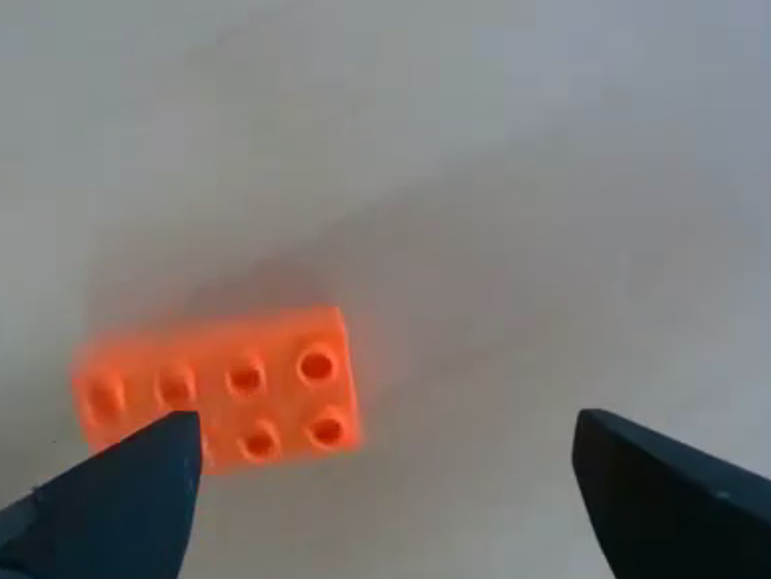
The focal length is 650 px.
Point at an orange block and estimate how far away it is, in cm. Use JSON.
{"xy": [223, 387], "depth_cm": 15.2}
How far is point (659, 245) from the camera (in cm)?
16.8
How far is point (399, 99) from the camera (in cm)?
15.3
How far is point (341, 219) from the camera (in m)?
0.161
